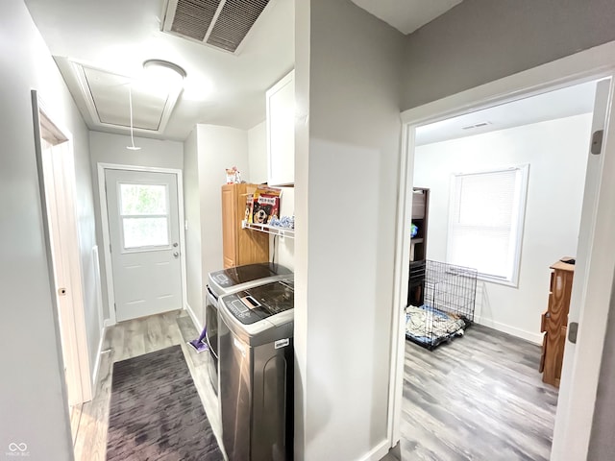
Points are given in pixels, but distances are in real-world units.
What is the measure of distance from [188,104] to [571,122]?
3.64 meters

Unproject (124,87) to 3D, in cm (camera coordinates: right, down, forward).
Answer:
(-135, -105, 190)

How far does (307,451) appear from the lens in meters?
1.28

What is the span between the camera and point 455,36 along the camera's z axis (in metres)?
1.18

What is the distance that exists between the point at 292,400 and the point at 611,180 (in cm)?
162

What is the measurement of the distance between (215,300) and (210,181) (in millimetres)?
1477

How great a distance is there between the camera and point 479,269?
3.34 metres

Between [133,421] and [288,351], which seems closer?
[288,351]

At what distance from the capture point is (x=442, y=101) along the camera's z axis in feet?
4.00

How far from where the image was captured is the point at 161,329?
10.5ft

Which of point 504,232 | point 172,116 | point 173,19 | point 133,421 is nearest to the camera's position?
point 173,19

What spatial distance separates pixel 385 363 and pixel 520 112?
2628 mm

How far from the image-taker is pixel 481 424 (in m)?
1.83

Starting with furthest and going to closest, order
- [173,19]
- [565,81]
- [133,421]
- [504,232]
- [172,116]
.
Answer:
[504,232] → [172,116] → [133,421] → [173,19] → [565,81]

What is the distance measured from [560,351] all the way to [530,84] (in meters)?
2.33

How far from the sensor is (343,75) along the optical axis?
1.19 meters

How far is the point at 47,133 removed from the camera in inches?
64.5

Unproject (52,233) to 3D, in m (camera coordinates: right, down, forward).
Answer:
(-1.79, 0.02, 1.81)

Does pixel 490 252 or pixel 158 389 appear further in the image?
pixel 490 252

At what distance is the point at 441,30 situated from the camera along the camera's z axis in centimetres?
123

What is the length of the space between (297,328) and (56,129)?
1873mm

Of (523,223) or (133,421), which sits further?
(523,223)

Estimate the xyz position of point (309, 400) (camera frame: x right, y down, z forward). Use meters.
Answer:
(0.01, 0.83, 1.26)
